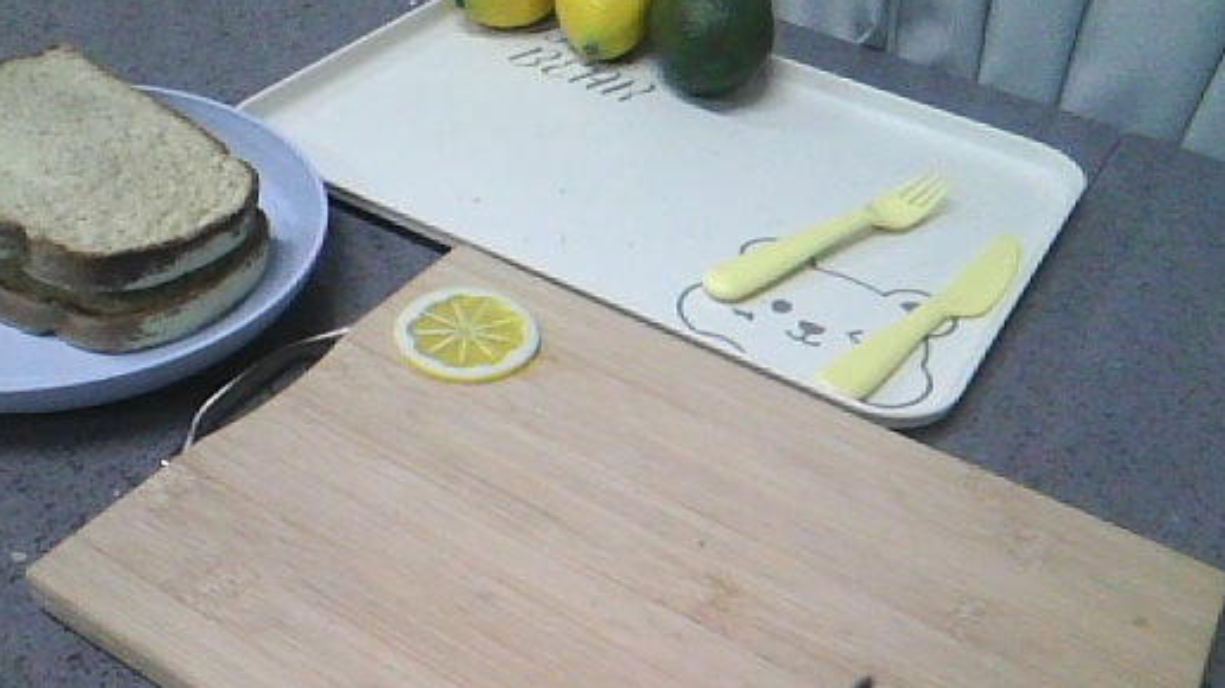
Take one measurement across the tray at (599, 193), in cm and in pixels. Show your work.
True size ≈ 38.0 cm
Edges: (363, 37), (1018, 306)
Apparent size = √((1018 − 363)² + (306 − 37)²) = 708 px
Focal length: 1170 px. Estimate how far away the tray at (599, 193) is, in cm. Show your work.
Distance = focal length × true size ÷ apparent size = 1170 × 38.0 ÷ 708 = 62.8 cm
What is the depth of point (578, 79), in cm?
66.2
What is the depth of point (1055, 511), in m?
0.423
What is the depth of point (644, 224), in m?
0.564
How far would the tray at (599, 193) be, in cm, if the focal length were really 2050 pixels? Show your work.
Distance = focal length × true size ÷ apparent size = 2050 × 38.0 ÷ 708 = 110.0 cm
